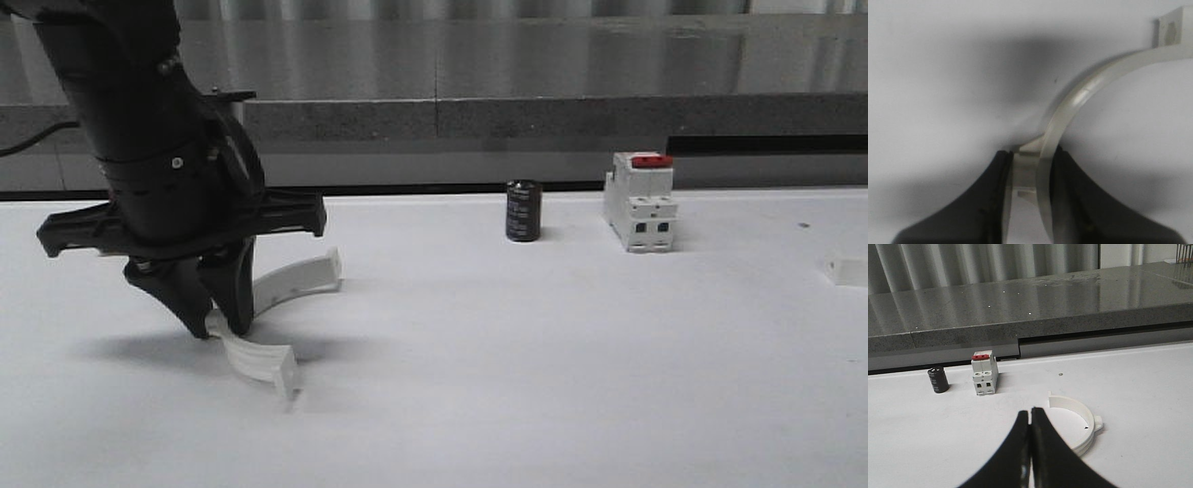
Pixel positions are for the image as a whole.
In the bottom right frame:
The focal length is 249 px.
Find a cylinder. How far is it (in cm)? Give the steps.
Pixel: (938, 380)
Opposite edges: (934, 367), (942, 392)
Apparent span = √((942 - 934)² + (392 - 367)²) = 26 px
Real span ≈ 5.3 cm
Distance = focal length · real span / apparent span = 249 · 5.3 / 26 = 50.8 cm
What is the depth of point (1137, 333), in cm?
57.7
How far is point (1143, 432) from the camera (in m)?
0.349
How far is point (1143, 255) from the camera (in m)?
1.057
